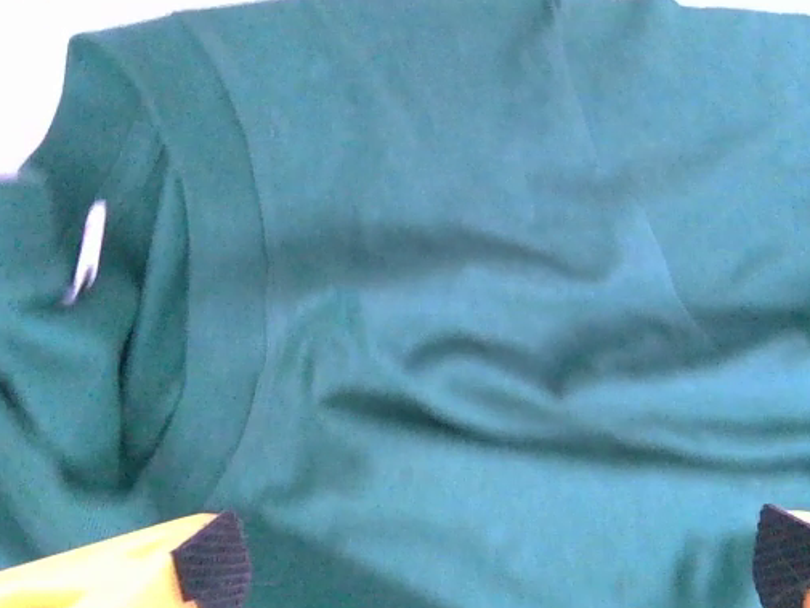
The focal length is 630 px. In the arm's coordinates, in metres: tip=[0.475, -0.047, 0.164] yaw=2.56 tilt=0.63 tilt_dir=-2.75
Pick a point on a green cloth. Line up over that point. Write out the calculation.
Green cloth: at (488, 294)
Where the gripper would land: (346, 432)
Error right in the image: about 0.055 m
Error up in the image: about 0.051 m
Image right, in the arm's axes = (cos(yaw), sin(yaw)) = (cos(2.56), sin(2.56)) = (-0.836, 0.549)
Image up, in the arm's axes = (-sin(yaw), cos(yaw)) = (-0.549, -0.836)
Move = error right * image right + error up * image up = 0.055 * (-0.836, 0.549) + 0.051 * (-0.549, -0.836) = (-0.074, -0.012) m
New position = tip + move = (0.475, -0.047) + (-0.074, -0.012) = (0.401, -0.059) m
Length of the move = sqrt((-0.074)^2 + (-0.012)^2) = 0.075 m
Lined up before moving (within 0.02 m)? 0.075 >= 0.02, so no
